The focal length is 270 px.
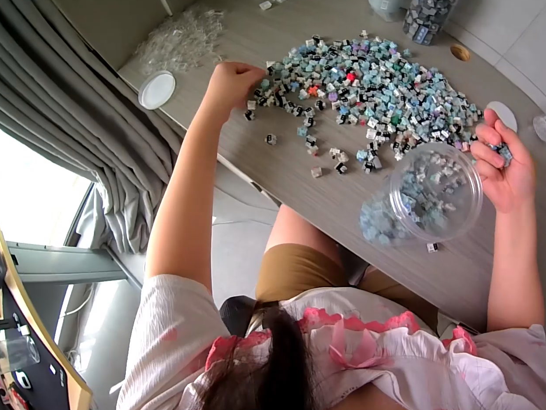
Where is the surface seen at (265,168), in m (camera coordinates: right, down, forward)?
(-0.011, -0.055, 0.413)

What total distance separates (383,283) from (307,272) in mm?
163

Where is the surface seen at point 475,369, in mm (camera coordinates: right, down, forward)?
(172, 157, 159)

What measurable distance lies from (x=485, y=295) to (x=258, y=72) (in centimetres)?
51.7

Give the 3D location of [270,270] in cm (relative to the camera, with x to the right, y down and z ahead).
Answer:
(-0.8, 13.7, 56.1)

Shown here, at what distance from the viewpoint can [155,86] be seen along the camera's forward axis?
1.535 feet

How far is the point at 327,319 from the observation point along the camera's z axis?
0.27 m

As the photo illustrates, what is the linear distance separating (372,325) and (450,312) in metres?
0.16

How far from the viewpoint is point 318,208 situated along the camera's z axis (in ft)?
1.28

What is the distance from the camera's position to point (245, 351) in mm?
245

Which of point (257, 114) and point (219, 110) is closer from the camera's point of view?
point (219, 110)

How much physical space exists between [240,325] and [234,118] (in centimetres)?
34.5

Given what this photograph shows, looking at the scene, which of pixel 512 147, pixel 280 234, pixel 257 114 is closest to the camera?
pixel 512 147

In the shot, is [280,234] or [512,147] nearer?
[512,147]

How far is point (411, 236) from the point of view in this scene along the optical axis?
35.6cm

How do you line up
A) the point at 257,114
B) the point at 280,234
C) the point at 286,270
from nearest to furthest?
the point at 257,114 < the point at 286,270 < the point at 280,234

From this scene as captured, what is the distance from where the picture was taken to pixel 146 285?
0.30m

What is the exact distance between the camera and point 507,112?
1.140ft

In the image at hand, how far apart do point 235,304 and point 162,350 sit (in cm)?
25.7

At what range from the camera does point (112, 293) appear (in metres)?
1.38

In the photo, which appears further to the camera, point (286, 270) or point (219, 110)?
point (286, 270)

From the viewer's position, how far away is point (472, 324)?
0.32m

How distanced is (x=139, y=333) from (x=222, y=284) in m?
0.99
